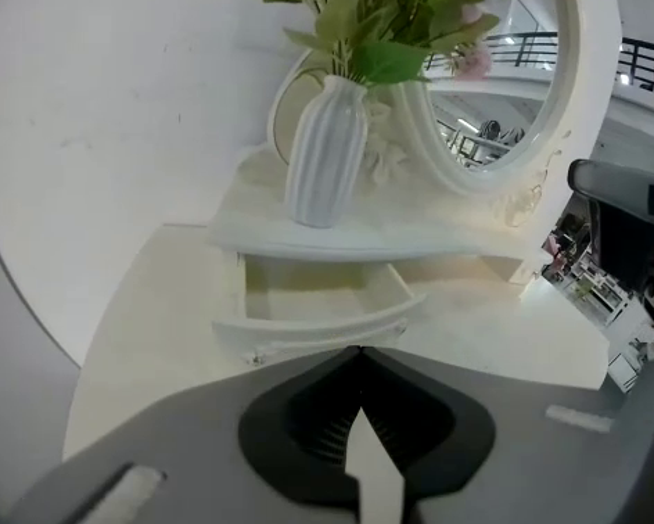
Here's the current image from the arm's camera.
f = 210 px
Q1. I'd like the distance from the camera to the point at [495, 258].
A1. 409 mm

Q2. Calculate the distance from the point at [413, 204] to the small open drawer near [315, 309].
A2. 231 mm

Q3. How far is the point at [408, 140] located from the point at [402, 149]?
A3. 15 mm

